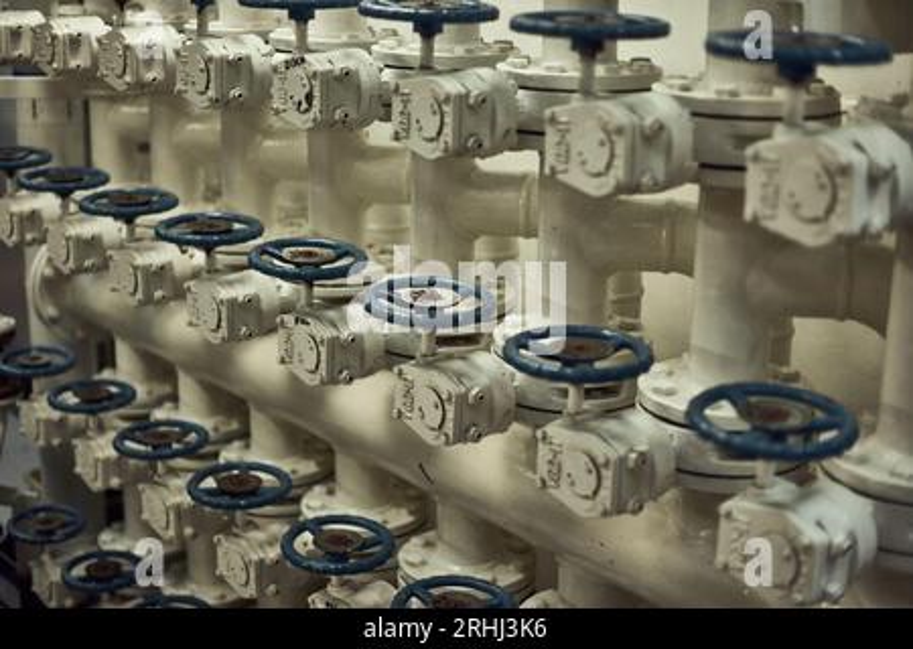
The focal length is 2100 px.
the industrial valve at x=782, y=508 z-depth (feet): 8.1
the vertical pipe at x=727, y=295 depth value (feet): 8.8
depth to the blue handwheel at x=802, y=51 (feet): 7.6
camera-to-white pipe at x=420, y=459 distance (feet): 10.4
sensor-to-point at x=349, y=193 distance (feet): 11.2
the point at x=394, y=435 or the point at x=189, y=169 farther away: point at x=189, y=169
